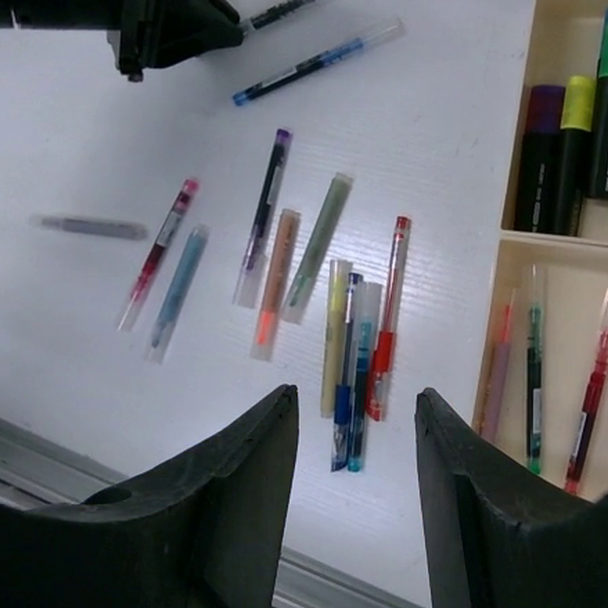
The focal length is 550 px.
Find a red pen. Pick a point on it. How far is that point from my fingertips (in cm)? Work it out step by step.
Where the fingertips would meet: at (354, 398), depth ≈ 14.9 cm
Red pen: at (378, 388), depth ≈ 39.7 cm
Ahead = object depth - fingertip depth = 39.7 - 14.9 = 24.8 cm
Right of the fingertips ≈ 0.8 cm
Down from the fingertips ≈ 2.5 cm
Straight-line distance = √(ahead² + right² + down²) = √(24.8² + 0.8² + 2.5²) = 24.9 cm
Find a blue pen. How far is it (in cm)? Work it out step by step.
Pixel: (162, 331)
Edges: (152, 359), (202, 226)
Size in pixels = √((202 - 152)² + (359 - 226)²) = 142 px
Real size ≈ 11.9 cm
Distance from the camera = focal length · real size / size in pixels = 550 · 11.9 / 142 = 46.1 cm
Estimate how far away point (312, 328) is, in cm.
41.7
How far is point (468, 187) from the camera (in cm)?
38.3
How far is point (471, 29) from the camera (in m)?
0.382
